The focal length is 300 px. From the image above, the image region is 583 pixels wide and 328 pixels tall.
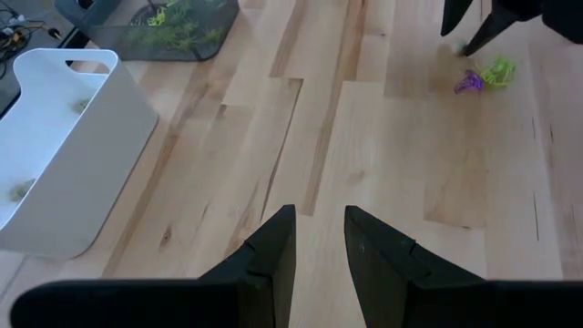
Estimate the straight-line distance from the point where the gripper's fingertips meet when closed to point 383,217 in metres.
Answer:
0.146

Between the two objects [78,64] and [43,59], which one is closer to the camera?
[43,59]

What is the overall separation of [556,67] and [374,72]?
0.166m

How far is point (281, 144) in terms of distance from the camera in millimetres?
293

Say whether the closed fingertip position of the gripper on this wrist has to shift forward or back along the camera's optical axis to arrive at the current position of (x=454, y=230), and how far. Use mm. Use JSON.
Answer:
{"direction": "forward", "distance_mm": 115}

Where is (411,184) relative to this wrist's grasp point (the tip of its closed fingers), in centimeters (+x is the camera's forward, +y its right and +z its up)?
(13.9, 8.9, 0.4)

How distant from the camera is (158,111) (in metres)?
0.349

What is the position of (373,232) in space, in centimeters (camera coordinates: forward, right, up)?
(8.1, 2.2, -1.8)

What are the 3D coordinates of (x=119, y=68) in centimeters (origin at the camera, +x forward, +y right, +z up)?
(27.6, -16.4, 9.2)

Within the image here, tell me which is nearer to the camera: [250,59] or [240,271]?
[240,271]

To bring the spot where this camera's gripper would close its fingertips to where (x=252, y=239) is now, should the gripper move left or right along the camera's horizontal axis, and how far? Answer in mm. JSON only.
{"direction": "left", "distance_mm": 21}

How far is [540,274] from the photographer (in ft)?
0.657

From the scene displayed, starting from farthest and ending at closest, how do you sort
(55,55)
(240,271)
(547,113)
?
(55,55), (547,113), (240,271)

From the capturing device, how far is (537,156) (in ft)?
0.787

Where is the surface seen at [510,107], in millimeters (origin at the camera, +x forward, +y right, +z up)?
(265, 197, 54)

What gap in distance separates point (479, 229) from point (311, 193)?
13.4cm

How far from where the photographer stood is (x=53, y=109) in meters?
0.343

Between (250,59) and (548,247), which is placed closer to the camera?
(548,247)

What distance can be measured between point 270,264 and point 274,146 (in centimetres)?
23.4

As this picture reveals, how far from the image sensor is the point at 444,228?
8.92 inches

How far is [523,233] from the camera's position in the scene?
215mm

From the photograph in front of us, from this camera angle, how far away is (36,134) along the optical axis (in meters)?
0.331

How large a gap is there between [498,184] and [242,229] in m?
0.214

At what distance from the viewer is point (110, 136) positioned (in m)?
0.278

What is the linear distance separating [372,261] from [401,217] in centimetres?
17.3

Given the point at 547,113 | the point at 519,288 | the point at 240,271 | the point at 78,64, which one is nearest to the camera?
the point at 519,288

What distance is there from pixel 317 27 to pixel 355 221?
1.103 ft
